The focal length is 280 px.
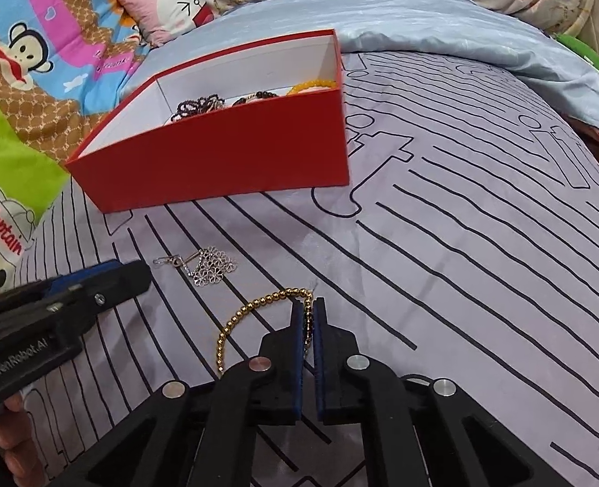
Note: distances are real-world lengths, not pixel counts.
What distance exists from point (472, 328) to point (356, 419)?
7.8cm

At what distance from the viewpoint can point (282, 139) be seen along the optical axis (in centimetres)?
14.9

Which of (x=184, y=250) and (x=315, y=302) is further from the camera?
(x=184, y=250)

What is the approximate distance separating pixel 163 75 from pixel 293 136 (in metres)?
0.26

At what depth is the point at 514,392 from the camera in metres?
0.08

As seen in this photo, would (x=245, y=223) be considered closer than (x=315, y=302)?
No

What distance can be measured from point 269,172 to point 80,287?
0.415ft

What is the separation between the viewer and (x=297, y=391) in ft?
0.23

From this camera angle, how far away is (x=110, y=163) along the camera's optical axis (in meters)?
0.17

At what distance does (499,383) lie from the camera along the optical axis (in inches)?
3.47

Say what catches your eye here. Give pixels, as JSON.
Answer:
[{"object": "cartoon blanket", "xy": [38, 51]}, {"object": "gold bead bracelet", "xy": [244, 311]}, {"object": "pink pillow", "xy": [168, 6]}]

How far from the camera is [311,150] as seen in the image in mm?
153

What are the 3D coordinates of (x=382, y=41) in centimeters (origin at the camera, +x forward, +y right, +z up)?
(31.2, 11.7, 29.3)

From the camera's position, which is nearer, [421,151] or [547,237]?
[547,237]

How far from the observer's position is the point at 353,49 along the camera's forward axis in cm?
33.1

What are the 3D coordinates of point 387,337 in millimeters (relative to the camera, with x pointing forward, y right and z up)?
(116, 39, -42)

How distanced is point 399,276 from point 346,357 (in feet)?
0.21

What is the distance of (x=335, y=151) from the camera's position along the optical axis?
153 mm
